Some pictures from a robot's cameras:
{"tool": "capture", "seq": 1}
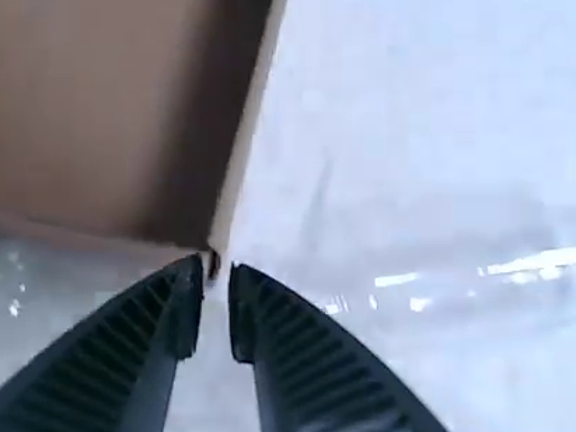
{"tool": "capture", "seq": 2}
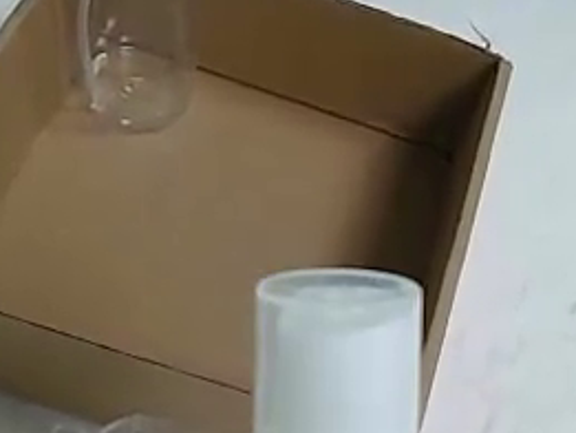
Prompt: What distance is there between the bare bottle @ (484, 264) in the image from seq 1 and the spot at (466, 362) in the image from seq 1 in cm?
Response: Roughly 3.8 cm.

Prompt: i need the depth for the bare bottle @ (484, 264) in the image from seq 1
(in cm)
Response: 25.9 cm from the camera.

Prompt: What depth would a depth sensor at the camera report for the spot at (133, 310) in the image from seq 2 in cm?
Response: 32.2 cm from the camera.

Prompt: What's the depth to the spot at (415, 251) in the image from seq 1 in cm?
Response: The depth is 25.5 cm.

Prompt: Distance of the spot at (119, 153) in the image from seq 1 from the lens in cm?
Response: Estimated at 24.6 cm.

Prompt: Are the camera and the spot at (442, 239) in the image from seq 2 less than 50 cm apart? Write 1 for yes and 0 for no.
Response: 1

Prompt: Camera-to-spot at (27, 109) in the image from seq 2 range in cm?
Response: Close to 33.9 cm.

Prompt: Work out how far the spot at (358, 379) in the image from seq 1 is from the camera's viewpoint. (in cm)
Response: I'd say 9.9 cm.

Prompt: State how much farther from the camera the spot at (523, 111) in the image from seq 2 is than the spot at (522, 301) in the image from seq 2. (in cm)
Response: Looks like 5.7 cm.

